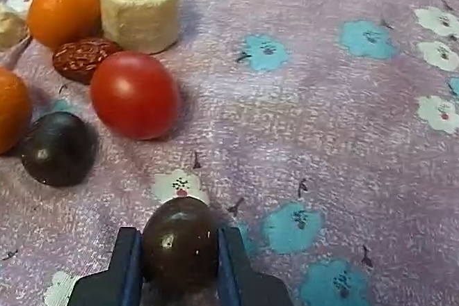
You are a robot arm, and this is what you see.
<question>The lilac flowered cloth seen at (419, 140) from the dark round fruit seen at (59, 147), distance? Report lengths in millimetres.</question>
<answer>131 mm.</answer>
<question>Distance of the lilac flowered cloth seen at (419, 140) from the lens? Report lengths in millimetres.</question>
<answer>143 mm.</answer>
<question>Judging by the image, how wide do you think the dark round fruit seen at (59, 147) is? Report lengths in millimetres.</question>
<answer>26 mm.</answer>
<question>What depth would a depth sensor at the camera report for the dark round fruit seen at (59, 147)? Report lengths in millimetres.</question>
<answer>141 mm.</answer>
